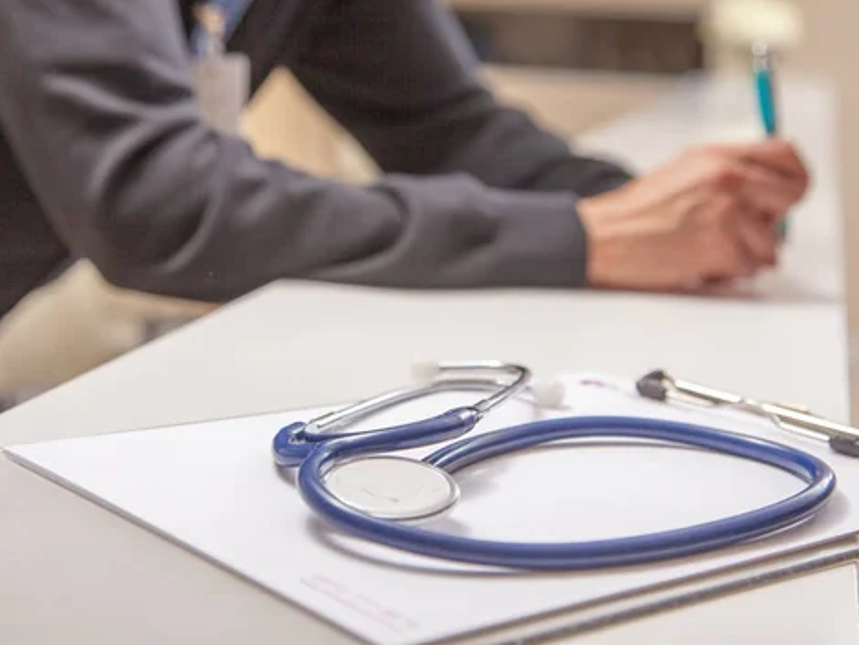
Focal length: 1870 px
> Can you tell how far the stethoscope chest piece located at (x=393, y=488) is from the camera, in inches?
25.3 inches.
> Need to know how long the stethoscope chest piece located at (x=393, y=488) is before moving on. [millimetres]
47 millimetres.
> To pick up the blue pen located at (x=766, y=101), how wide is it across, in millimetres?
11 millimetres.
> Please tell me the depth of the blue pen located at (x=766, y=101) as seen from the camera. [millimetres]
1112 millimetres.
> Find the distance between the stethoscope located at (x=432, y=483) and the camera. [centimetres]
64.7 centimetres.
